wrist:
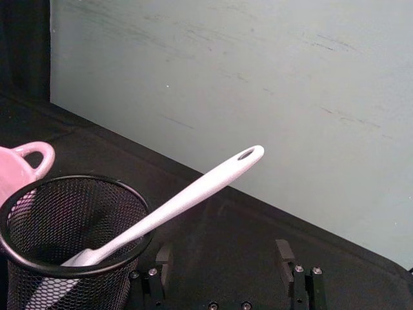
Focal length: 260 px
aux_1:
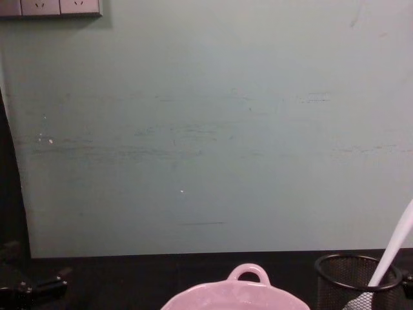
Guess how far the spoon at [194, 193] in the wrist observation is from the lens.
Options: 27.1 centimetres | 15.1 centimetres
15.1 centimetres
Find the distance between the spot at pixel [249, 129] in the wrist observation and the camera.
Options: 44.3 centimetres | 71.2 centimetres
71.2 centimetres
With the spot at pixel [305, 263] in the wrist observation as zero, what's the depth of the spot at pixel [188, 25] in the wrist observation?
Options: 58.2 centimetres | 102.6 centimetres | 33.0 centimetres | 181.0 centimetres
33.0 centimetres
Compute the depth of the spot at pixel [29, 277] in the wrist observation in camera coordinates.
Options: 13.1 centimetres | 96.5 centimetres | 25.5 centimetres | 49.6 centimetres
13.1 centimetres
